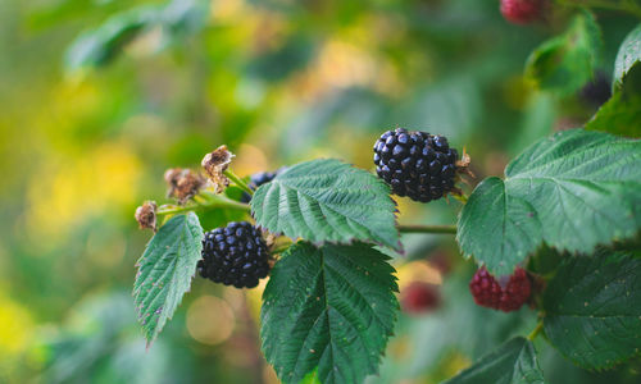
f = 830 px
Set the gripper width for the ripe blackberry at pixel (416,164): how wide is it? (Unit: millimeters) Use a full sentence.
=> The span of the ripe blackberry at pixel (416,164) from edge to edge is 18 millimetres.
What's the overall length of the red raspberry at pixel (500,289)? (Unit: millimeters) Use a full sentence.
=> The longest measurement of the red raspberry at pixel (500,289) is around 18 millimetres.
